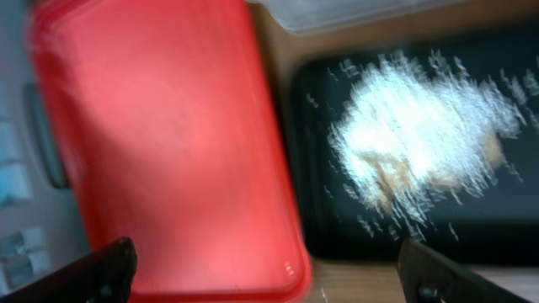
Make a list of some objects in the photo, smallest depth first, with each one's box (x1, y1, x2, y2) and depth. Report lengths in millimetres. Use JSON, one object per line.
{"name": "black tray", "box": [283, 20, 539, 265], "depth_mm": 234}
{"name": "white shredded pile", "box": [328, 54, 526, 222], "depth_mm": 242}
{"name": "red tray", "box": [29, 0, 311, 302], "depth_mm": 321}

